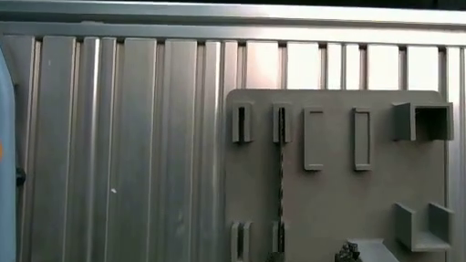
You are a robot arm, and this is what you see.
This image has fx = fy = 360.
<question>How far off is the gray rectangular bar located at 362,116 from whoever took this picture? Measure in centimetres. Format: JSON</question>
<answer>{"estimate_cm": 33.8}</answer>
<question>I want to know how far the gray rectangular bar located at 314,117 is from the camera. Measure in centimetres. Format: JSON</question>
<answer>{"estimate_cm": 33.7}</answer>
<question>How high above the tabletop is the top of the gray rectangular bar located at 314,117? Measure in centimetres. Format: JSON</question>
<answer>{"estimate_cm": 1.8}</answer>
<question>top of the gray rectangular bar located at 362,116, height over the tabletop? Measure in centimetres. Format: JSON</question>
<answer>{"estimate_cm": 1.8}</answer>
